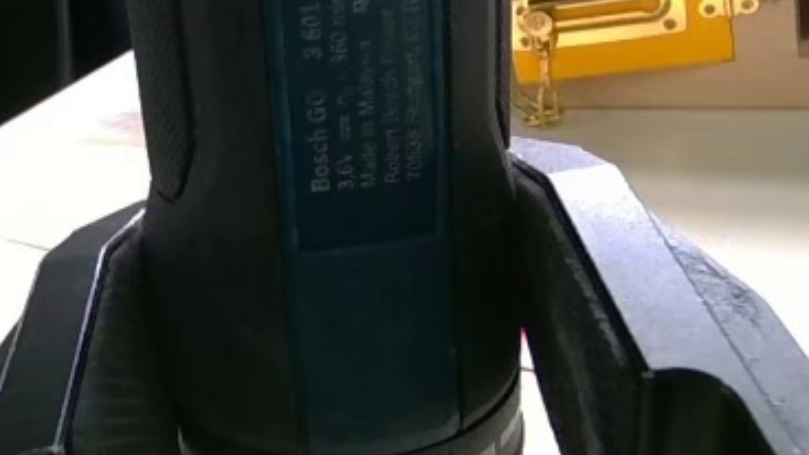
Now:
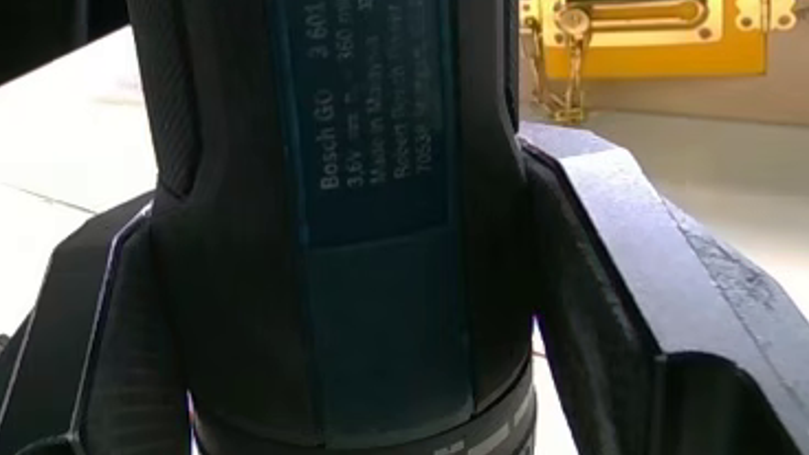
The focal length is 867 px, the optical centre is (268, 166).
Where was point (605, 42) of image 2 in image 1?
[571, 42]
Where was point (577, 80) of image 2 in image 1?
[547, 82]
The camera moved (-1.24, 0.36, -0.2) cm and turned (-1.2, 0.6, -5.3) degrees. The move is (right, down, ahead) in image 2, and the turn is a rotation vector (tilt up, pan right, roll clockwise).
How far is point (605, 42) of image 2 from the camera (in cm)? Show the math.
Match in image 1: (571, 42)
Lens distortion: small
Corrected for the turn = (571, 42) rotated by (1.2, -0.6, 5.3) degrees = (573, 52)
Disparity in x = 573 - 605 = -32 px
Pixels from centre = 573 - 268 = 305 px
Depth = (focal length * move right - pixels from centre * move ahead) / disparity = (867 * (-1.24) - 305 * (-0.2)) / (-32) = (-1075.08 - (-61)) / (-32) = -1014.08 / (-32) = 31.7 cm
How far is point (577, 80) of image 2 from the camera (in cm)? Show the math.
Match in image 1: (547, 82)
Lens distortion: small
Corrected for the turn = (547, 82) rotated by (1.2, -0.6, 5.3) degrees = (545, 90)
Disparity in x = 545 - 577 = -32 px
Pixels from centre = 545 - 268 = 277 px
Depth = (focal length * move right - pixels from centre * move ahead) / disparity = (867 * (-1.24) - 277 * (-0.2)) / (-32) = (-1075.08 - (-55.4)) / (-32) = -1019.68 / (-32) = 31.9 cm
